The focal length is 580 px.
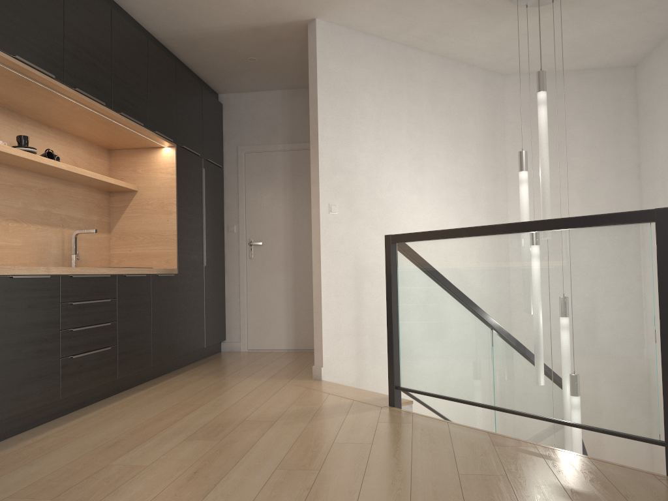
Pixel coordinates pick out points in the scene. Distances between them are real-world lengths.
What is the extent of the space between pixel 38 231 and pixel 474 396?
10.1 ft

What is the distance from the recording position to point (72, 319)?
3340 millimetres

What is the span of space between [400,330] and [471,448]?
36.3 inches

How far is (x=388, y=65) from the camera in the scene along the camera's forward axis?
15.7 feet

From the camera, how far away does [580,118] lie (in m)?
5.58

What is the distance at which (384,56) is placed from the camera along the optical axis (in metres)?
4.75

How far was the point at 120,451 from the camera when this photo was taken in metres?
2.61

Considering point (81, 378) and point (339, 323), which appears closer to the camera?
point (81, 378)

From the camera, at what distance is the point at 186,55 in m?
5.01

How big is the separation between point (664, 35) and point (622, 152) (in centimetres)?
111

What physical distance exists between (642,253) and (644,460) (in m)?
4.06

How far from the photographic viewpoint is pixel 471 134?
5.37 meters

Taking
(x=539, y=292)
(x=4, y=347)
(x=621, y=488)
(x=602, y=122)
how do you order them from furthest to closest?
1. (x=602, y=122)
2. (x=4, y=347)
3. (x=539, y=292)
4. (x=621, y=488)

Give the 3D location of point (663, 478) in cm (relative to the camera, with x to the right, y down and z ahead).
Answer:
(121, 84, 213)

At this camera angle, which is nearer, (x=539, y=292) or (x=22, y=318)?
(x=539, y=292)

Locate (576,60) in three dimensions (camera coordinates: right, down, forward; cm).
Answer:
(224, -175, 534)

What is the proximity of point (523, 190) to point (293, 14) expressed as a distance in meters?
2.10

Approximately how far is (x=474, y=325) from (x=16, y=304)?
2288 millimetres

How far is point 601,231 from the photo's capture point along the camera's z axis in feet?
7.85

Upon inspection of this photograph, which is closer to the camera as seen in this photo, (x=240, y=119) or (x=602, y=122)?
(x=602, y=122)

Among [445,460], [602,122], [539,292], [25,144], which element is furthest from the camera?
[602,122]

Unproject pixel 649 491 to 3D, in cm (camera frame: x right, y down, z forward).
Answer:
(110, 84, 201)

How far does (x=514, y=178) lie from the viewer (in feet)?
18.5
